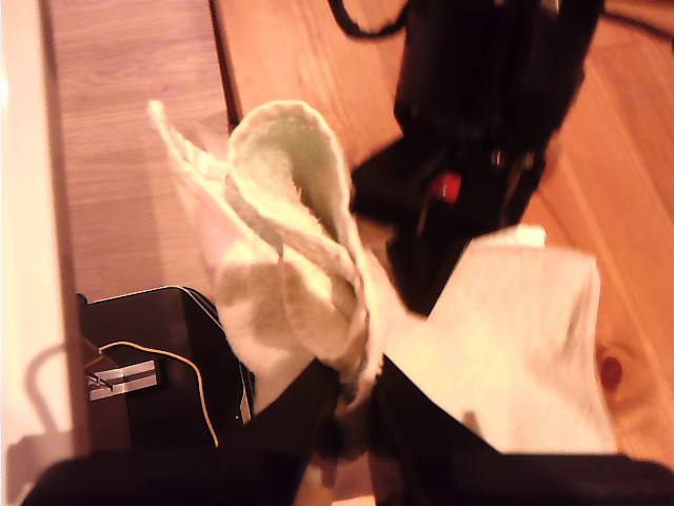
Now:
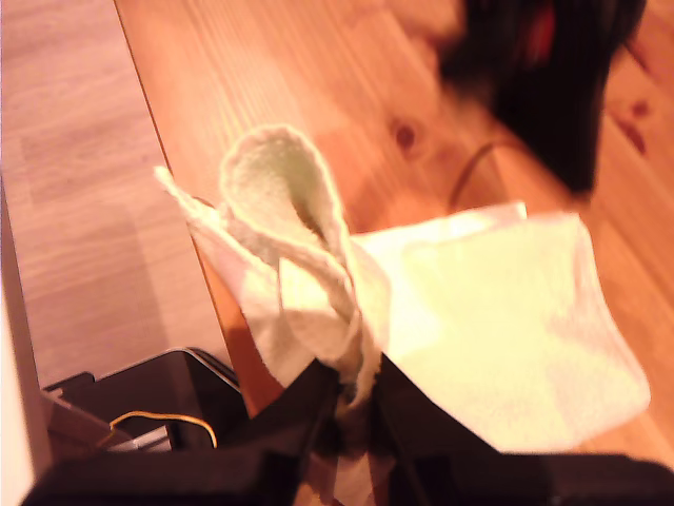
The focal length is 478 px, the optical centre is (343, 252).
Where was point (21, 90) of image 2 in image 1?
out of view
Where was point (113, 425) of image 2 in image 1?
[101, 350]
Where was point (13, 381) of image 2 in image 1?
[58, 293]
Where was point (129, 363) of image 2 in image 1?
[122, 291]
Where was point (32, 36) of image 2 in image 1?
out of view
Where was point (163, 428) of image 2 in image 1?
[152, 362]
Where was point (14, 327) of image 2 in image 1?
[62, 238]
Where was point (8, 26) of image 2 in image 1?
out of view
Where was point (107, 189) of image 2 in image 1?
[122, 112]
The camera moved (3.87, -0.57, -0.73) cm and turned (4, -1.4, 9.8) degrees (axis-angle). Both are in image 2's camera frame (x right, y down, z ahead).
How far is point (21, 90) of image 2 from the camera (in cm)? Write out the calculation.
Match in image 1: out of view, so can't triangulate
Depth ≈ 127.3 cm
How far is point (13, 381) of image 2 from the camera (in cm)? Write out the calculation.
Match in image 1: (58, 293)
Lens distortion: small
Corrected for the turn = (58, 293) rotated by (-4, 1.4, -9.8) degrees = (84, 373)
Disparity in x = 84 − 13 = 71 px
Pixels from centre = 84 − 343 = -259 px
Depth = (focal length × move right − pixels from centre × move ahead) ÷ disparity = (478 × 3.87 − (-259) × (-0.73)) ÷ 71 = (1849.86 − 189.07) ÷ 71 = 1660.79 ÷ 71 = 23.4 cm
